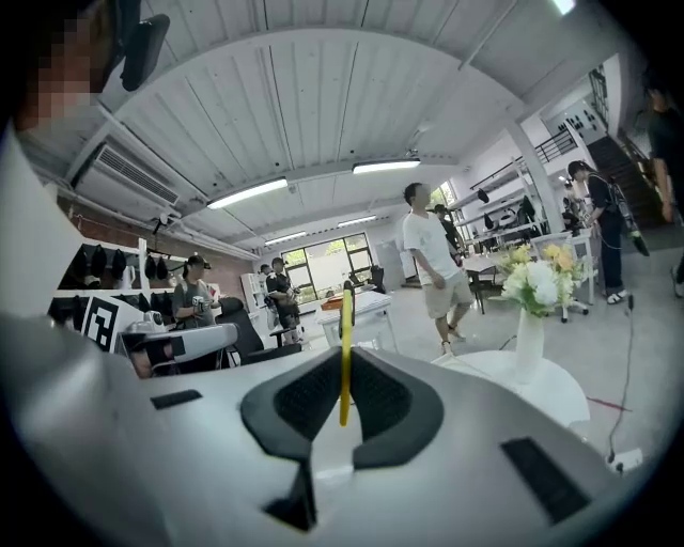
The distance from the camera to the person at (433, 262) is one hundred twenty-four centimetres.
The camera is separated from the point at (204, 213) by two hundred thirty-six centimetres.
From where the picture was taken, the point at (203, 240) is about two hundred sixty-three centimetres away.
The person at (433, 262) and the point at (415, 350) sit about one hundred eleven centimetres from each other.
From the viewpoint of this photo, the point at (415, 350) is one hundred sixty-seven centimetres away.
